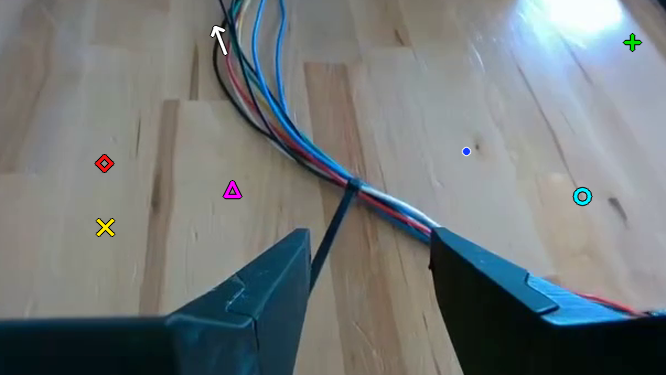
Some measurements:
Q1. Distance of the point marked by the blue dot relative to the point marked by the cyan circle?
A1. Approx. 85 mm

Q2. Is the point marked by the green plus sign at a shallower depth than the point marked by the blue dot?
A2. No

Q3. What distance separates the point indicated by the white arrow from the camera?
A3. Approx. 246 mm

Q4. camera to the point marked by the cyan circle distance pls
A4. Approx. 235 mm

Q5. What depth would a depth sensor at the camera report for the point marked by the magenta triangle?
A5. Approx. 193 mm

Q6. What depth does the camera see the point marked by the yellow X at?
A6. Approx. 172 mm

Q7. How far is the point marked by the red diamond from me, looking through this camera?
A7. Approx. 187 mm

